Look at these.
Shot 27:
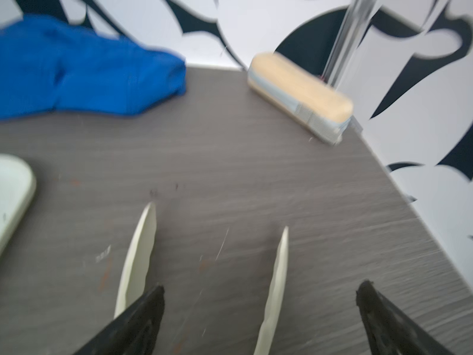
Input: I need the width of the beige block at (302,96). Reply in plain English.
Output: Something like 7.0 centimeters.
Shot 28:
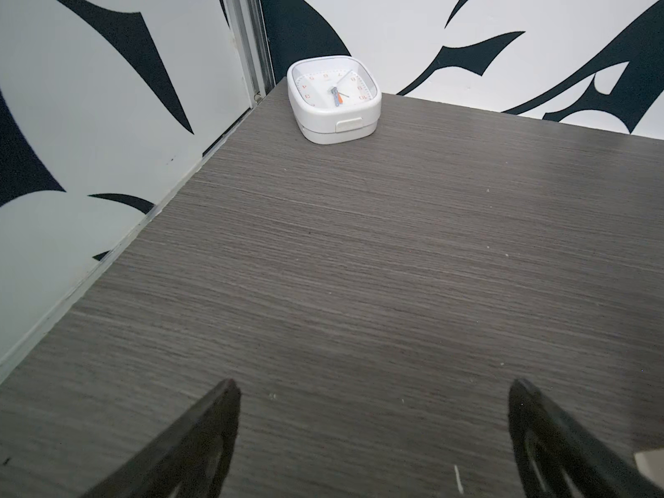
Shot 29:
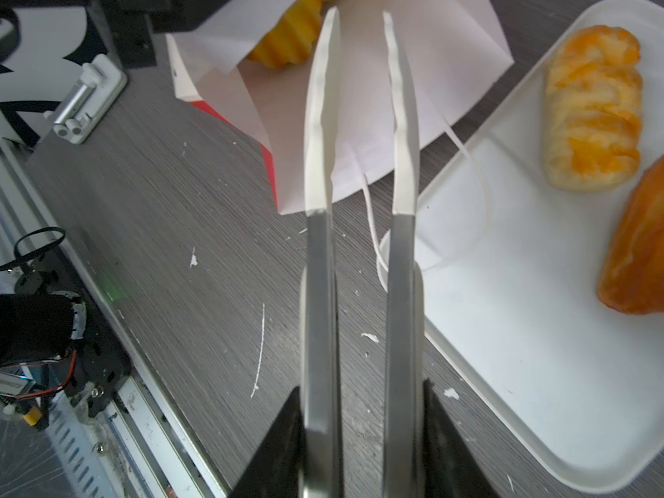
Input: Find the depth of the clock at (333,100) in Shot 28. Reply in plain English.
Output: The clock at (333,100) in Shot 28 sits about 29.1 centimeters away.
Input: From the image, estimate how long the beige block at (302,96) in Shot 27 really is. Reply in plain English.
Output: Around 17.4 centimeters, longest side.
